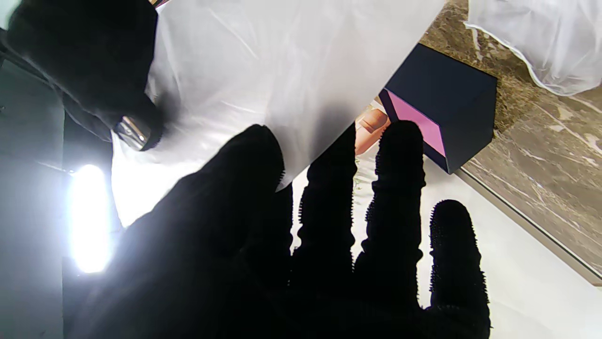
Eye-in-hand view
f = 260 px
What depth does the camera see pixel (544, 50) at, in millimetres? Use a full sentence.
Pixel (544, 50) lies at roughly 174 millimeters from the camera.
What depth does the camera see pixel (519, 157) at, in millimetres? Use a full sentence.
Pixel (519, 157) lies at roughly 332 millimeters from the camera.
What depth does the camera see pixel (497, 161) at, in millimetres? Use a full sentence.
Pixel (497, 161) lies at roughly 387 millimeters from the camera.
What depth does the camera see pixel (65, 16) at, in millimetres? Use a full sentence.
Pixel (65, 16) lies at roughly 113 millimeters from the camera.
